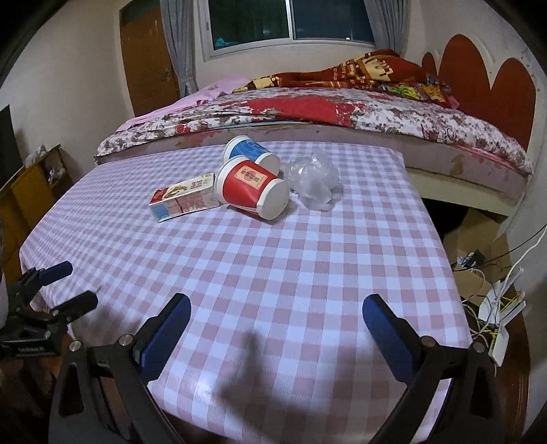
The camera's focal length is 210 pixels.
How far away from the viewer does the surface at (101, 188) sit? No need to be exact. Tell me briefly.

From the viewpoint of this photo, the surface at (101, 188) is 18 inches away.

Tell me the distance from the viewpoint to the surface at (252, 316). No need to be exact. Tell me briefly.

The distance from the camera to the surface at (252, 316) is 7 inches.

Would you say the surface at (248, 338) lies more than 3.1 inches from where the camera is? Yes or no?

Yes.

